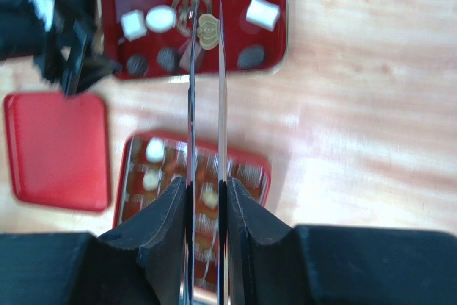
Operator: If the robot clears objects from left to right in the image, which does it pick first, the white cube at <132, 19> or the red lid at <55, 126>?
Robot: the red lid
Operator: If a gradient fades the image to black at its bottom edge, which of the red lid at <55, 126> or the white cube at <132, 19> would be dimmed more?
Robot: the red lid
Operator: If your eyes travel up the frame, which of the white cube at <132, 19> or the red lid at <55, 126> is the final one they meet?
Robot: the white cube
Operator: After releasing the red lid at <55, 126>, which way in the camera image should the wrist move to get to the white cube at <132, 19>, right or left?
Robot: right
